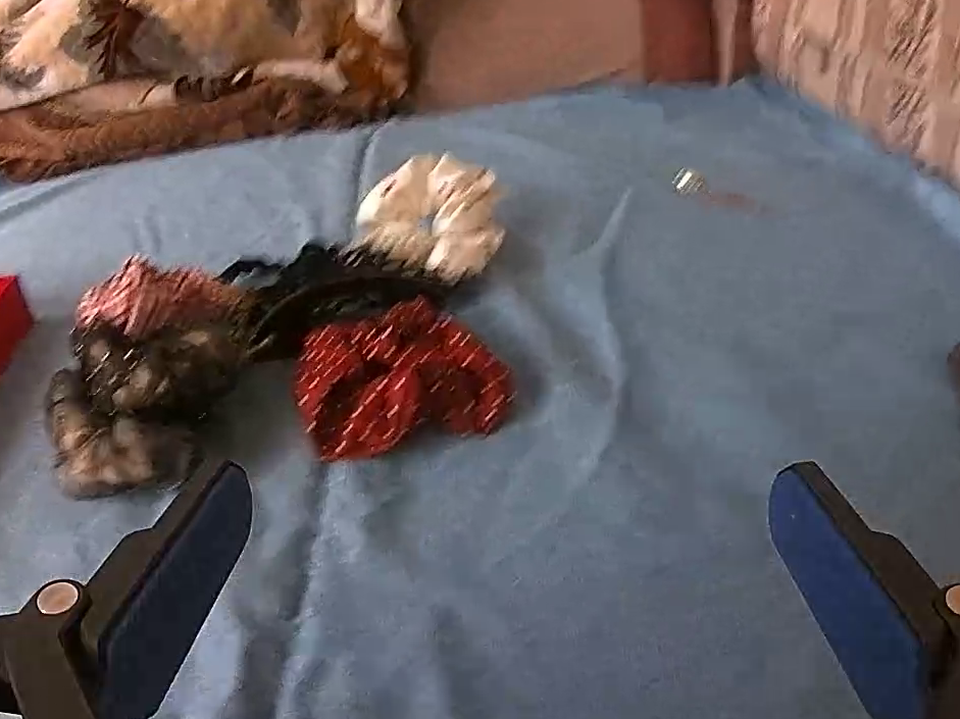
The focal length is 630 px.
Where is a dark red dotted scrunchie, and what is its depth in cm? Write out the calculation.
Location: (370, 380)
Endpoints: (296, 396), (496, 356)
Span in pixels = sqrt((496 - 296)^2 + (396 - 356)^2) = 204 px
Real span: about 8.7 cm
Distance from the camera = focal length * real span / span in pixels = 630 * 8.7 / 204 = 26.9 cm
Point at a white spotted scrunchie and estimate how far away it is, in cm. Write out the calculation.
Location: (427, 215)
Endpoints: (373, 188), (502, 238)
Span in pixels = sqrt((502 - 373)^2 + (238 - 188)^2) = 138 px
Real span: about 8.1 cm
Distance from the camera = focal length * real span / span in pixels = 630 * 8.1 / 138 = 37.0 cm
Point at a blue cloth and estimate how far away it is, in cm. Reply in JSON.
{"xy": [529, 662], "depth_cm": 17.2}
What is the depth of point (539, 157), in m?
0.500
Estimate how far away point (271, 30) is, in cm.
55.0
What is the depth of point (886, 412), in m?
0.251
